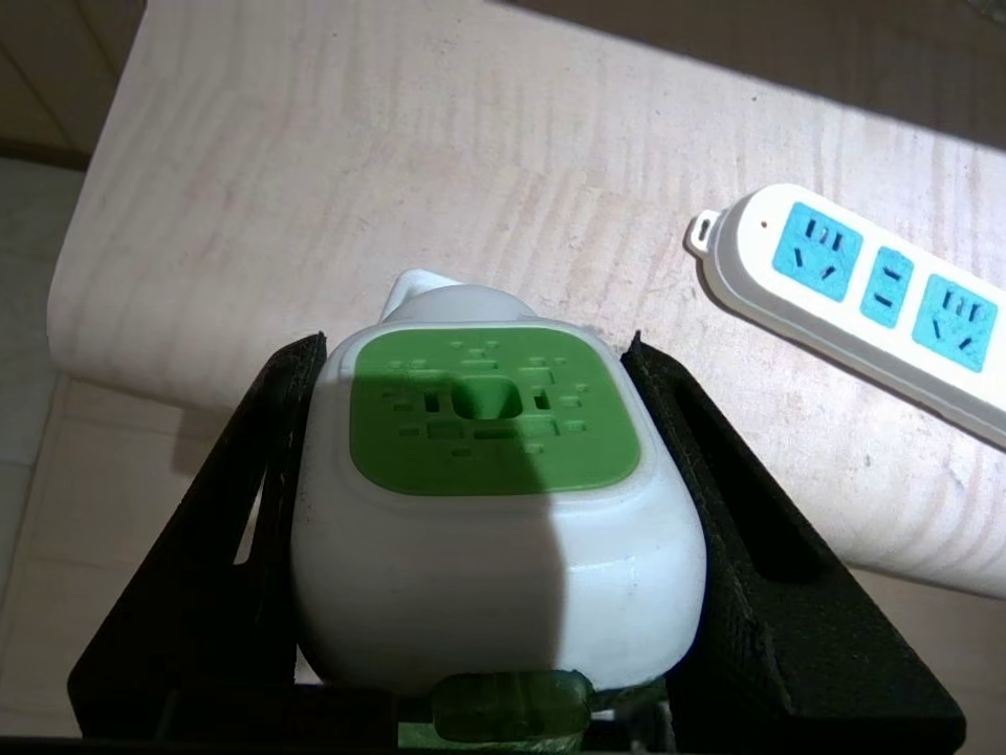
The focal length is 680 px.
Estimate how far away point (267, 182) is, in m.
0.281
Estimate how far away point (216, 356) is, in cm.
27.0
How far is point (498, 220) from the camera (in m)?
0.292
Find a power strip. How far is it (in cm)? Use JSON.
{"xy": [809, 268], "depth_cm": 27.2}
